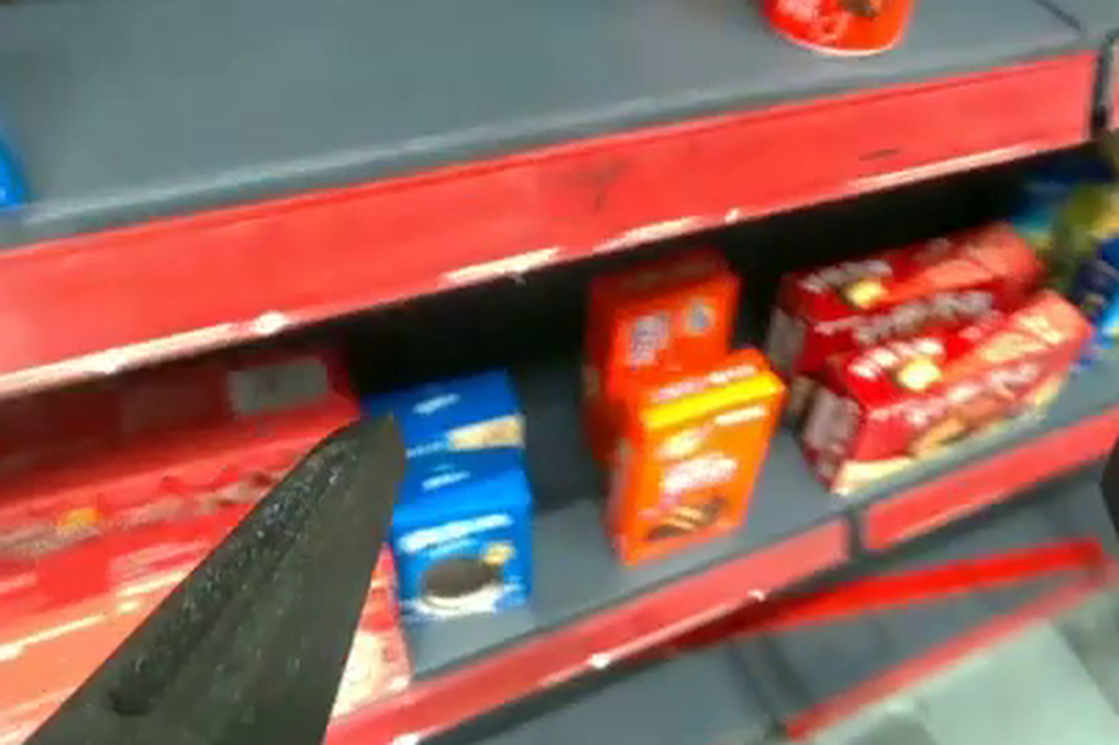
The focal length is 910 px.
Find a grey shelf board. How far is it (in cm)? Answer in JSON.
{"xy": [178, 103], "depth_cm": 31.3}
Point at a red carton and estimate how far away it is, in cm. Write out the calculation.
Pixel: (923, 391)
Endpoints: (801, 442), (1090, 324)
Size in the image = sqrt((1090 - 801)^2 + (442 - 324)^2) = 312 px
Actual size: about 26.3 cm
Depth = focal length * actual size / size in the image = 910 * 26.3 / 312 = 76.7 cm
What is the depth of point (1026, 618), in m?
1.247
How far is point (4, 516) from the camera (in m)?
0.523
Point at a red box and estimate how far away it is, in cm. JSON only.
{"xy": [101, 461], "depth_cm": 54.6}
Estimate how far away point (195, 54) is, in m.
0.329
